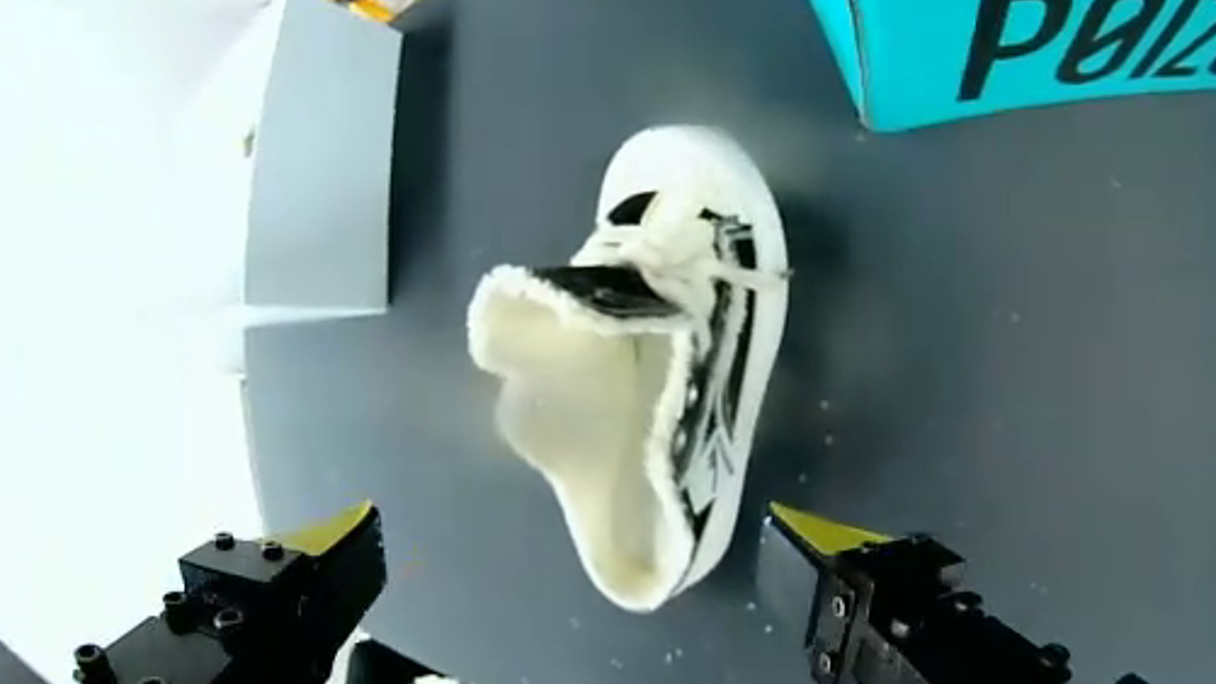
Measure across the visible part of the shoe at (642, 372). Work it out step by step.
Real size ≈ 15.4 cm
Opposite edges: (516, 451), (784, 286)
Size in pixels = √((784 - 516)² + (451 - 286)²) = 315 px
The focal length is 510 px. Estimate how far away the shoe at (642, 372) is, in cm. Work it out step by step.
Distance = focal length · real size / size in pixels = 510 · 15.4 / 315 = 24.9 cm
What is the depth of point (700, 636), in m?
0.28
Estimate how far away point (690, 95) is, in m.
0.28
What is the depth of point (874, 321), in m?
0.23
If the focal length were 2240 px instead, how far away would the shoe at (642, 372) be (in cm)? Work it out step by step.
Distance = focal length · real size / size in pixels = 2240 · 15.4 / 315 = 109.5 cm
